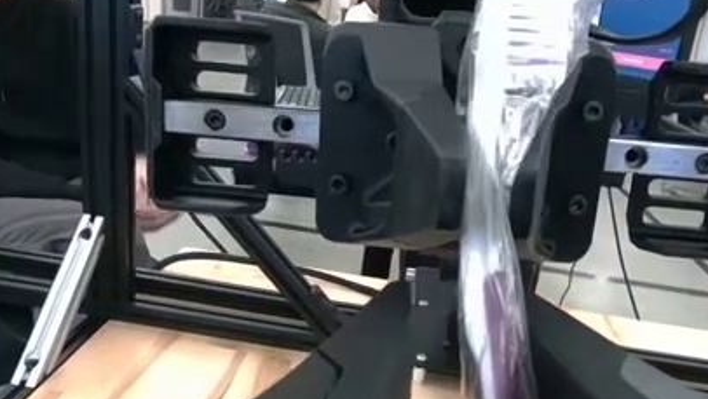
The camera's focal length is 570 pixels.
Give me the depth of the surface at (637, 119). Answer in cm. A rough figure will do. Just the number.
16
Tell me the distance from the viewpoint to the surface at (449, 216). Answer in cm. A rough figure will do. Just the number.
9
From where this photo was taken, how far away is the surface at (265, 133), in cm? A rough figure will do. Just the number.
17
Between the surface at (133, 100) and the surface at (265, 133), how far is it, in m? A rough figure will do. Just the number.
0.38
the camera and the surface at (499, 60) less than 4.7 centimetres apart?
no
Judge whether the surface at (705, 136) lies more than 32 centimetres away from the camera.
no
